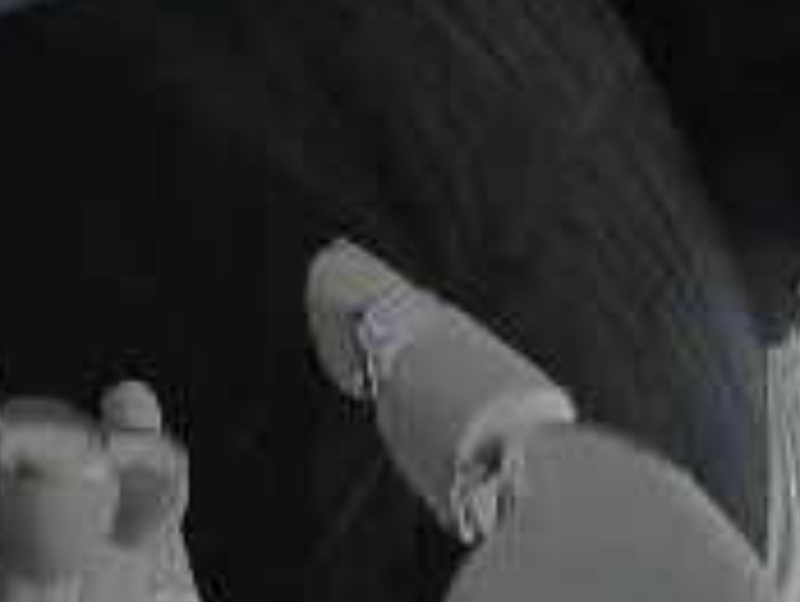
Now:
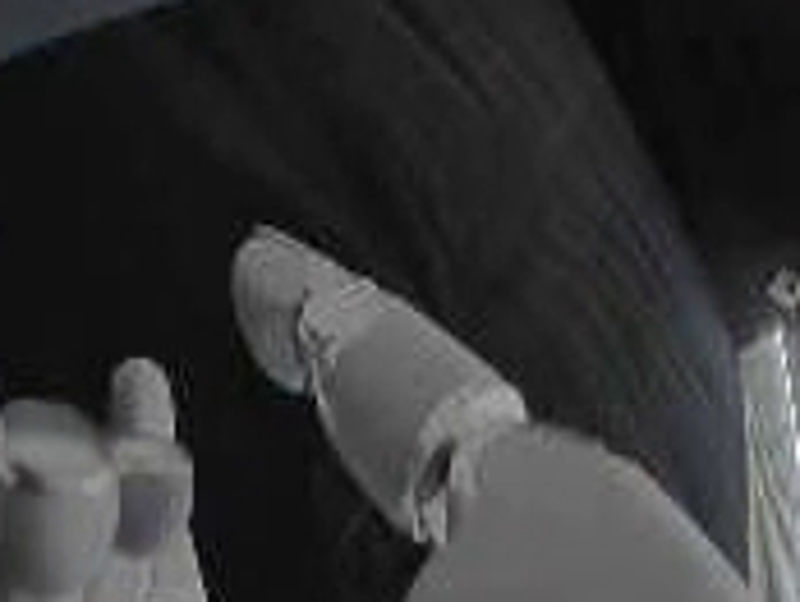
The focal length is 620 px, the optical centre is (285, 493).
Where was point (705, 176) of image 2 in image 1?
[738, 168]
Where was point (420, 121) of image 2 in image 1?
[441, 96]
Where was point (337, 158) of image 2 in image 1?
[350, 131]
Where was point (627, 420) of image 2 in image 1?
[653, 414]
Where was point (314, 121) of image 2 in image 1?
[327, 92]
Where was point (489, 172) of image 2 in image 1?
[512, 151]
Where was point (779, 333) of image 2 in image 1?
out of view
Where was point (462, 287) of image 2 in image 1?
[478, 269]
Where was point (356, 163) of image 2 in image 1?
[370, 137]
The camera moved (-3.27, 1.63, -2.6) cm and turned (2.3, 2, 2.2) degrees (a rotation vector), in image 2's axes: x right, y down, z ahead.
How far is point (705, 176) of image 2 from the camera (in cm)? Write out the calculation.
Same point in image 1: (738, 168)
Lens distortion: too large to triangulate
Depth by eye ≈ 253.3 cm
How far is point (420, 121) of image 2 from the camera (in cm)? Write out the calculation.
Same point in image 1: (441, 96)
Lens distortion: too large to triangulate
Depth by eye ≈ 118.7 cm
